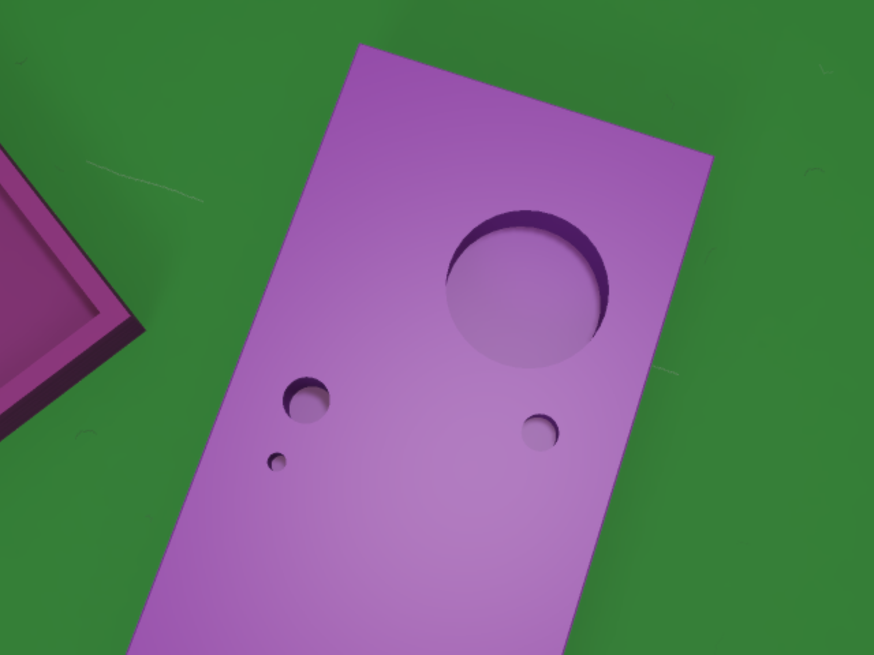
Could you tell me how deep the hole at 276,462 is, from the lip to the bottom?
8 millimetres
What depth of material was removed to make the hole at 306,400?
14 millimetres
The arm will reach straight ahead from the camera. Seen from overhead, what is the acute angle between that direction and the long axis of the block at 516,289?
15 degrees
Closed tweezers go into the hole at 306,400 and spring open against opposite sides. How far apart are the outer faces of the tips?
11 millimetres
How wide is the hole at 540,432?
9 millimetres
